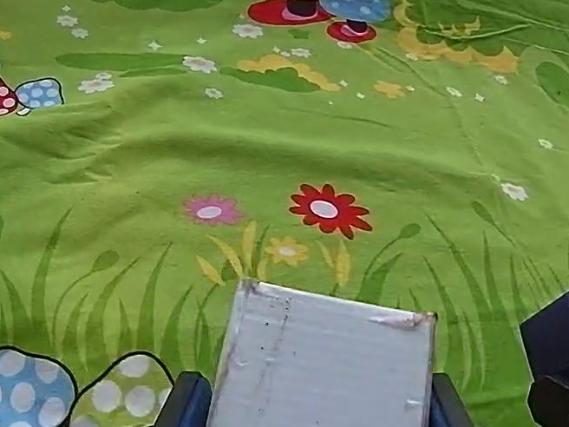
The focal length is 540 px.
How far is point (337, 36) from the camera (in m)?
0.36
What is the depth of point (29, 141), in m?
0.24
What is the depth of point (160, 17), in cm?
32.0
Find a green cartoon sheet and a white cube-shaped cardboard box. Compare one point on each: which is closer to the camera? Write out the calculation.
Green cartoon sheet: pixel (86, 61), depth ≈ 28.6 cm
White cube-shaped cardboard box: pixel (322, 386), depth ≈ 10.4 cm
Depths: 10.4 < 28.6
Closer to the camera: white cube-shaped cardboard box
